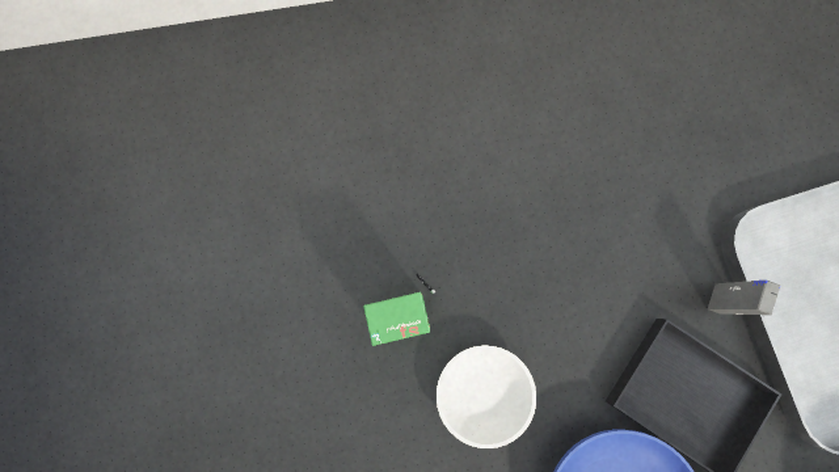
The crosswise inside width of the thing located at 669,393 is 0.078m.
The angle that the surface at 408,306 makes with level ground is 0 deg.
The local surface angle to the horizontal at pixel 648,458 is 33 deg.
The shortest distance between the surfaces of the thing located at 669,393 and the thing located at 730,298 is 0.030m.
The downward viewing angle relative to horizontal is 82 deg.
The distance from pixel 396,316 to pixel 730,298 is 0.264m.
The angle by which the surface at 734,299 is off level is 90 deg.
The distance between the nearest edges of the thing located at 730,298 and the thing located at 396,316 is 0.232m.
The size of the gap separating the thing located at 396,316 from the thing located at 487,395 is 0.029m.
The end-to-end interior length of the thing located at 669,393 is 0.100m.
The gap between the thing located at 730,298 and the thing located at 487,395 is 0.160m.
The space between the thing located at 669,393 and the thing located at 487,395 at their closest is 0.061m.
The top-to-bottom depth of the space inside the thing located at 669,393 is 0.019m.
